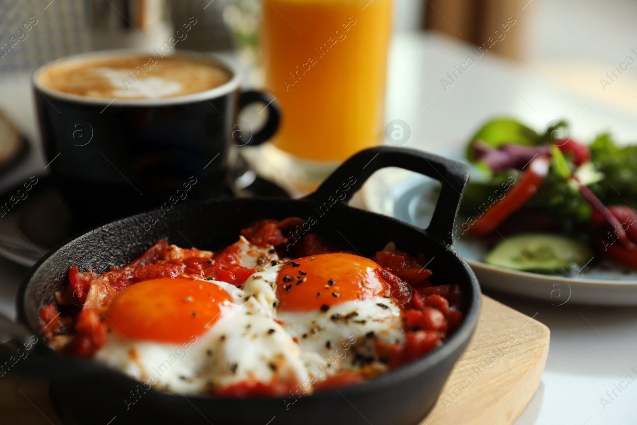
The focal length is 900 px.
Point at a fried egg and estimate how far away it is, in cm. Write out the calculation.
Pixel: (254, 326)
Opposite edges: (99, 349), (400, 308)
Span in the image = sqrt((400 - 99)^2 + (349 - 308)^2) = 304 px
Actual span ≈ 10.4 cm
Distance from the camera = focal length * actual span / span in the image = 900 * 10.4 / 304 = 30.8 cm
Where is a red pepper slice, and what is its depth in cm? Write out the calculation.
Pixel: (512, 197)
Opposite edges: (476, 235), (548, 161)
Span in the image = sqrt((548 - 476)^2 + (235 - 161)^2) = 103 px
Actual span ≈ 5.2 cm
Distance from the camera = focal length * actual span / span in the image = 900 * 5.2 / 103 = 45.4 cm
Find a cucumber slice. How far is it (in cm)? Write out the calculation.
Pixel: (539, 253)
Opposite edges: (484, 257), (592, 253)
Span in the image = sqrt((592 - 484)^2 + (257 - 253)^2) = 108 px
Actual span ≈ 5.2 cm
Distance from the camera = focal length * actual span / span in the image = 900 * 5.2 / 108 = 43.3 cm
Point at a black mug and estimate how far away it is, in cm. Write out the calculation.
Pixel: (144, 143)
Opposite edges: (46, 156), (278, 124)
Span in the image = sqrt((278 - 46)^2 + (156 - 124)^2) = 234 px
Actual span ≈ 10.6 cm
Distance from the camera = focal length * actual span / span in the image = 900 * 10.6 / 234 = 40.8 cm
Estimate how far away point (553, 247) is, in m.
0.43
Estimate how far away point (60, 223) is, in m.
0.42
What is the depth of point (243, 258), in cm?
35.2
